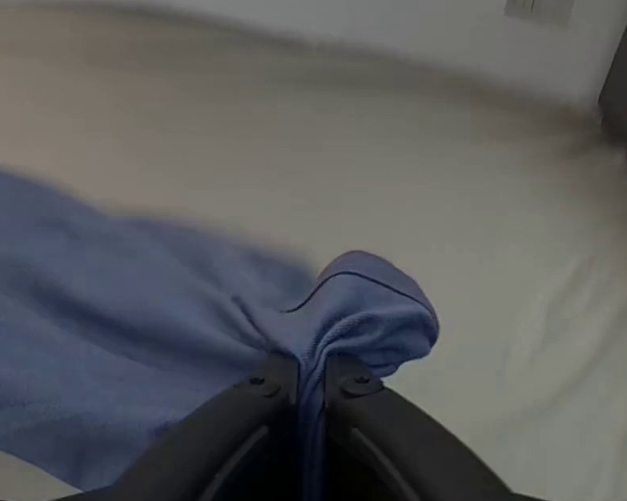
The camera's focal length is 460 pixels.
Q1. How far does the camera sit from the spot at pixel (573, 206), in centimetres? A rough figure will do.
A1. 70 centimetres

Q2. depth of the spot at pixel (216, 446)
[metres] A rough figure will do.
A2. 0.08 metres

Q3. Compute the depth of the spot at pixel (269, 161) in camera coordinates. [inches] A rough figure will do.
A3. 25 inches

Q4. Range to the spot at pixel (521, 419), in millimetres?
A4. 397 millimetres

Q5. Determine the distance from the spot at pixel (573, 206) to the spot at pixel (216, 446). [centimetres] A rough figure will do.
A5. 78 centimetres

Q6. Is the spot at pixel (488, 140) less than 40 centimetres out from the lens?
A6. No

